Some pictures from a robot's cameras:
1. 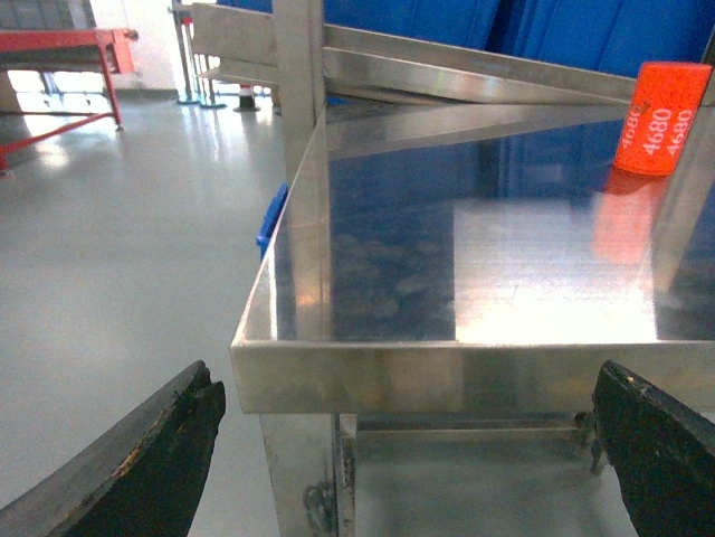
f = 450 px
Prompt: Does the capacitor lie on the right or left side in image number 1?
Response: Right

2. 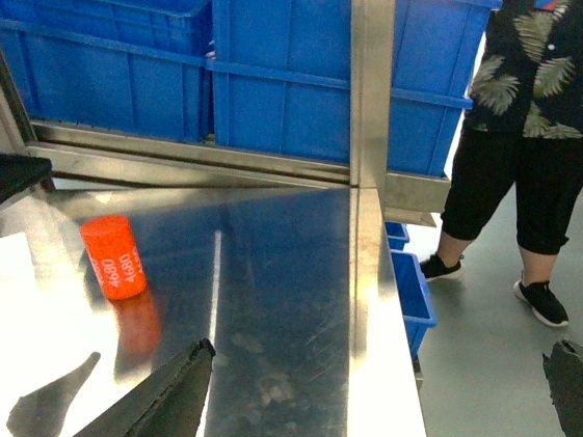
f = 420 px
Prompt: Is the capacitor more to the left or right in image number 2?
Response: Left

